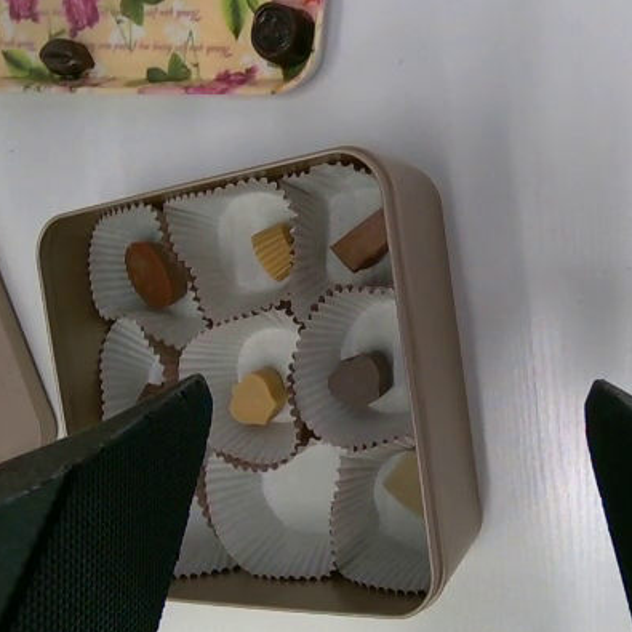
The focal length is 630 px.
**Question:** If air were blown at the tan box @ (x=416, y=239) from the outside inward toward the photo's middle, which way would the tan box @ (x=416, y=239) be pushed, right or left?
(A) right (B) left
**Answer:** B

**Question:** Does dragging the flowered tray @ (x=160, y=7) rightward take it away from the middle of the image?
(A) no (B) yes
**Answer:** A

